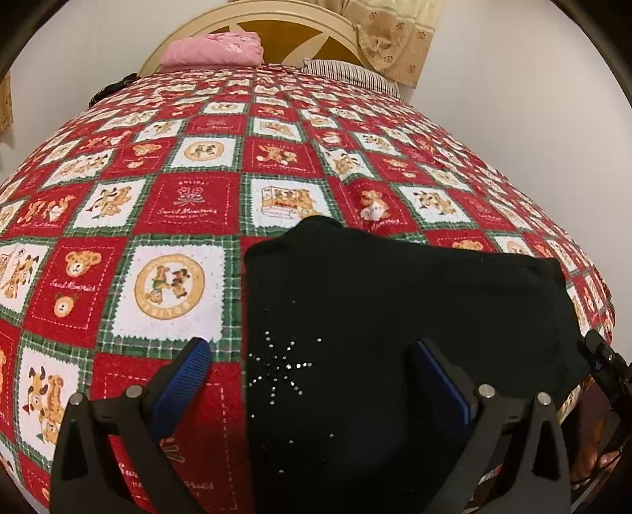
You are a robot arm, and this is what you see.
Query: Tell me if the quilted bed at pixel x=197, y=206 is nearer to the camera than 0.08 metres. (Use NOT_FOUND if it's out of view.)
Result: No
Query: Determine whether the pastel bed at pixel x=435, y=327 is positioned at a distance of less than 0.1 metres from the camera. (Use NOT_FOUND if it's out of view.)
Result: NOT_FOUND
